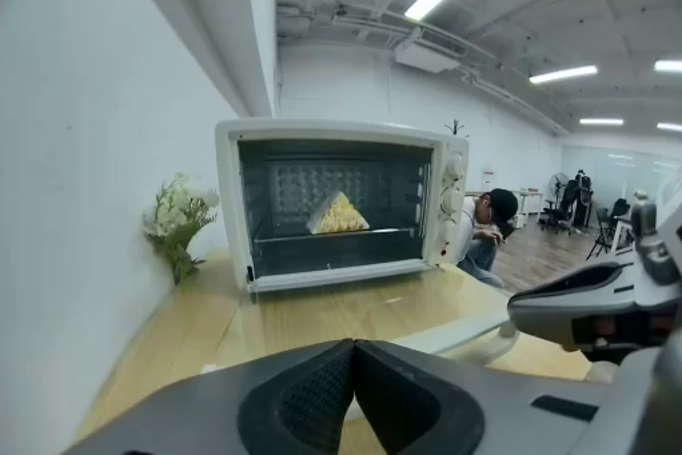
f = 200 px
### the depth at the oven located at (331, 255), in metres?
~0.374 metres

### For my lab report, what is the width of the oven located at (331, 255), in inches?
~9.9 inches

